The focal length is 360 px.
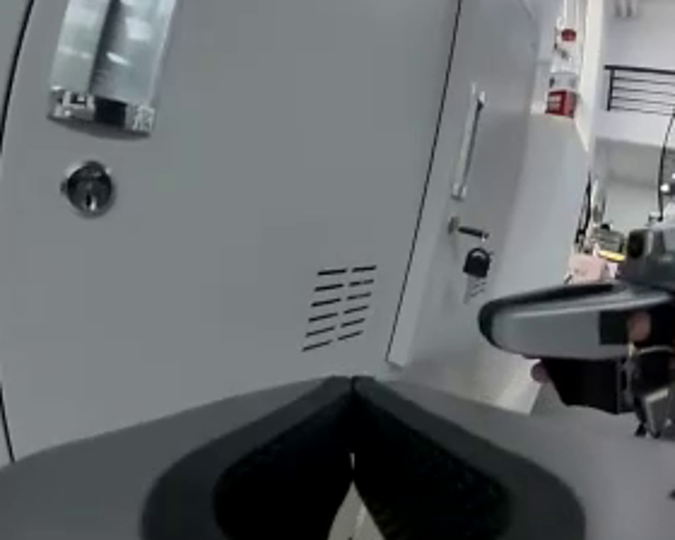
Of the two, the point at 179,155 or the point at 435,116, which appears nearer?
the point at 179,155

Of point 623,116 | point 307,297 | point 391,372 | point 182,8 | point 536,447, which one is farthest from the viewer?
point 623,116

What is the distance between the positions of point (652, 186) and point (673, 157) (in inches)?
19.56

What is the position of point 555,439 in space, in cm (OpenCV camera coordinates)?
(4.5, 3.7, 6.8)

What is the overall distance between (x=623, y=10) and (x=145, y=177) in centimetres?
644.5

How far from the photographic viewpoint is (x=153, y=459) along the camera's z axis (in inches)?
2.46

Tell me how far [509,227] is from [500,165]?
0.508 feet

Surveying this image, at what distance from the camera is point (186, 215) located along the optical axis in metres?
0.162

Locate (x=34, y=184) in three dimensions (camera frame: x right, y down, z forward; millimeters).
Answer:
(-113, -28, 110)

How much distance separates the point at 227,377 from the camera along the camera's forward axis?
0.213 m

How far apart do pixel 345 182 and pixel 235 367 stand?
0.136 meters

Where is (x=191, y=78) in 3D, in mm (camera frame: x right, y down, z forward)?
(-65, -82, 139)

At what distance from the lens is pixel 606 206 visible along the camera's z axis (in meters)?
4.302

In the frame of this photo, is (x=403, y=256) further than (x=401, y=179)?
Yes

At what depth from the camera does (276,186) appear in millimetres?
195

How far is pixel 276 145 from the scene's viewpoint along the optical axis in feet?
0.606

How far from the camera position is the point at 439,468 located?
73mm

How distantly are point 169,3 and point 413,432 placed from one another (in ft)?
0.575

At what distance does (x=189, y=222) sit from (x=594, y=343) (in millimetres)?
220

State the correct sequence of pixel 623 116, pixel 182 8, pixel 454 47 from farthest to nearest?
pixel 623 116 > pixel 454 47 > pixel 182 8

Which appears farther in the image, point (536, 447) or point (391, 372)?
point (391, 372)

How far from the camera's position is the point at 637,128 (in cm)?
389.2

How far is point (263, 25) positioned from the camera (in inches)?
6.02
